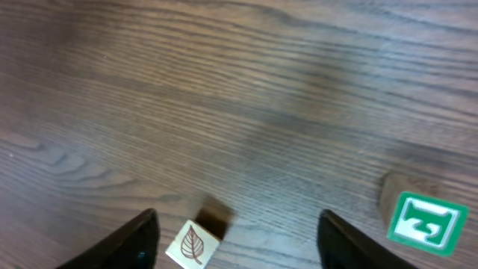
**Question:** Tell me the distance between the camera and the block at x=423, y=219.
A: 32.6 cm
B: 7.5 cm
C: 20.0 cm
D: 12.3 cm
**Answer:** D

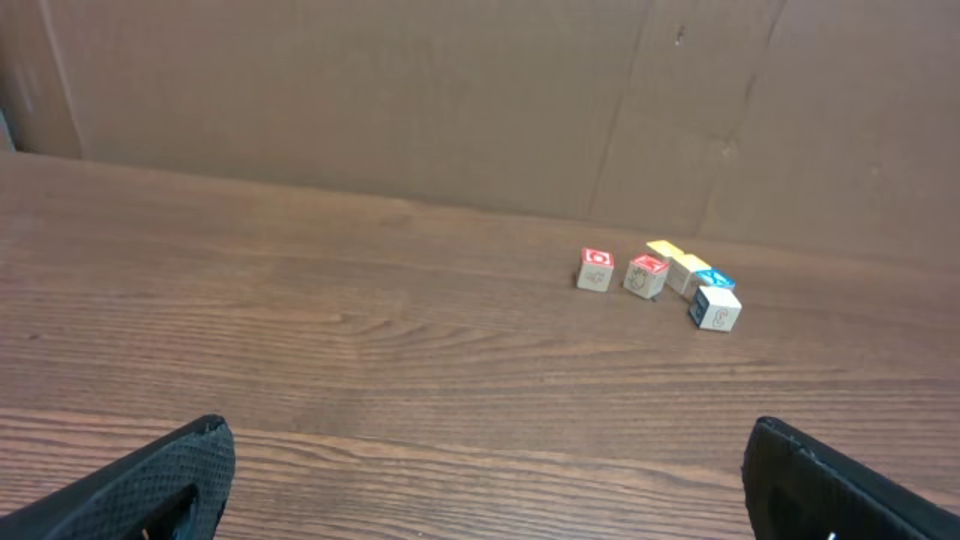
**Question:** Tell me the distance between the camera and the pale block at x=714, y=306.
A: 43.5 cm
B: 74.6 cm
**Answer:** A

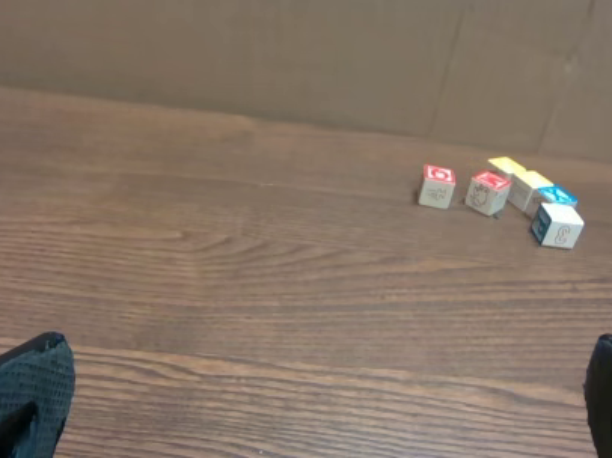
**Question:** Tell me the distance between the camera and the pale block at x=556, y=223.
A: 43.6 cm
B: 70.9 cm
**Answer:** A

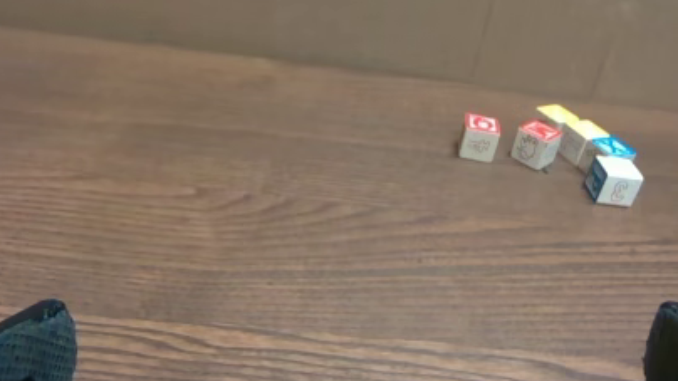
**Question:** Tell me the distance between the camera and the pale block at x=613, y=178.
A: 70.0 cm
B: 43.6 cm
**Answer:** B

